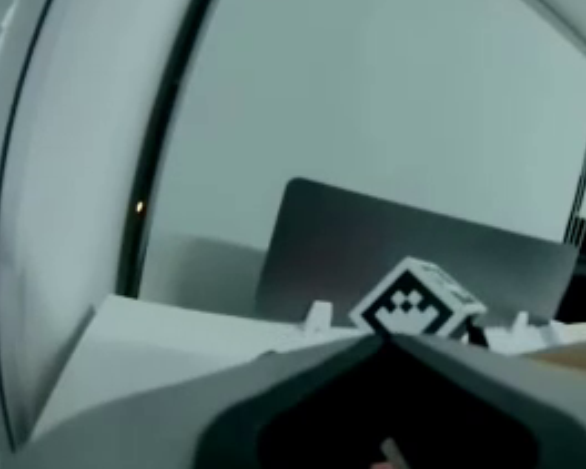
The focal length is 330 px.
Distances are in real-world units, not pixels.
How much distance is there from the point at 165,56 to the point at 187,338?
0.50 meters

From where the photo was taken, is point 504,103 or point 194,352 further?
point 504,103

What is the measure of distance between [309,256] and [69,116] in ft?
1.28

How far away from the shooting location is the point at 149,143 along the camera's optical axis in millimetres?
680

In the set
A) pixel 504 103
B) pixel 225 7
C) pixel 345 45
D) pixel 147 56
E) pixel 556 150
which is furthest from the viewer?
pixel 556 150

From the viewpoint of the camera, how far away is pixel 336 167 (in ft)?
2.46

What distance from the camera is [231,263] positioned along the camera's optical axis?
0.75 m

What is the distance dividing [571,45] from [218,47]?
1223 millimetres

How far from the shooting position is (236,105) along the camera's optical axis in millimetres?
661

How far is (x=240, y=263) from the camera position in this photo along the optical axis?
0.76 m

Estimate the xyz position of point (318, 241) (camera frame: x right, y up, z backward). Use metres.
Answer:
(0.042, -0.012, -0.559)

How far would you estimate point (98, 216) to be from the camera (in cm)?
50.5

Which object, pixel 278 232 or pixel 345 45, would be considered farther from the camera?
pixel 345 45

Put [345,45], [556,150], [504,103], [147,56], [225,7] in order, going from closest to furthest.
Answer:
[147,56] < [225,7] < [345,45] < [504,103] < [556,150]

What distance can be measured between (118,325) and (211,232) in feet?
0.97

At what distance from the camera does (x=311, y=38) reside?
65.3cm

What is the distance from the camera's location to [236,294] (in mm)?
773

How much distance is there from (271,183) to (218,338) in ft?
1.12

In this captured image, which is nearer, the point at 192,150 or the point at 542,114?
the point at 192,150

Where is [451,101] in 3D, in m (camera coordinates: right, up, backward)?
(0.417, 0.351, -0.773)

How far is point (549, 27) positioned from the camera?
783 mm

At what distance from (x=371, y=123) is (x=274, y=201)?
292 millimetres

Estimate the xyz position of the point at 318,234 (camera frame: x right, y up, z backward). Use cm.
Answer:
(4.1, -0.1, -55.5)
